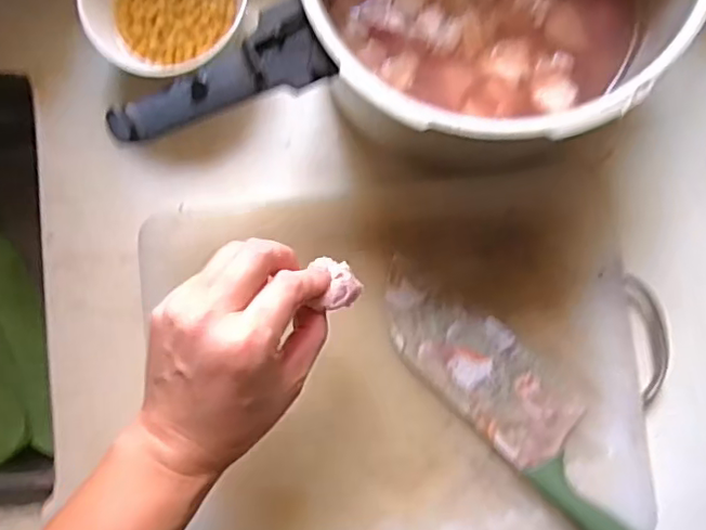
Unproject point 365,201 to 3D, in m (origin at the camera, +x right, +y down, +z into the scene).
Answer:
(0.009, -0.049, 0.494)

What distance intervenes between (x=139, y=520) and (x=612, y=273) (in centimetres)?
36.4

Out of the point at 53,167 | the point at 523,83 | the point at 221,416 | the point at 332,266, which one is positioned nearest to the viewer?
the point at 221,416

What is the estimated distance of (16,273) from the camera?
65.1 cm

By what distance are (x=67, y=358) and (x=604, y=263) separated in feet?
1.383

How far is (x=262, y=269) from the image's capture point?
327 mm

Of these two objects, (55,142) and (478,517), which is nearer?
(478,517)

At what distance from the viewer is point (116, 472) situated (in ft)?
1.034

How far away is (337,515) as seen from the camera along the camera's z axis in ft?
1.554

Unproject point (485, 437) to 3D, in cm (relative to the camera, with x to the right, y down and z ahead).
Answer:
(9.4, 12.3, 46.6)

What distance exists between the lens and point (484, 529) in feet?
1.528

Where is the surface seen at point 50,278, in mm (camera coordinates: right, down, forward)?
(-253, 11, 519)

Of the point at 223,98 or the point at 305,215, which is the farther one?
the point at 305,215

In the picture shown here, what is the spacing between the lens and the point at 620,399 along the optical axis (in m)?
0.475

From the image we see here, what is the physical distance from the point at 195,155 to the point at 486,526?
0.359 m

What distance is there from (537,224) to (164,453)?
1.010ft

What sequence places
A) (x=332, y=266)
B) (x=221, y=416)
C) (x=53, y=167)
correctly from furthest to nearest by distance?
(x=53, y=167) > (x=332, y=266) > (x=221, y=416)

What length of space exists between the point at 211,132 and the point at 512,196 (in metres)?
0.243

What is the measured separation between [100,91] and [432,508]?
0.417 meters

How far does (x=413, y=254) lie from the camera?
482 mm

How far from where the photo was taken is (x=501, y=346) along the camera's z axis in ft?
1.552

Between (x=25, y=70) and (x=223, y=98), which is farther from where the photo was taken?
(x=25, y=70)

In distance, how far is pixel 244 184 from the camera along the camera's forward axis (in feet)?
1.669
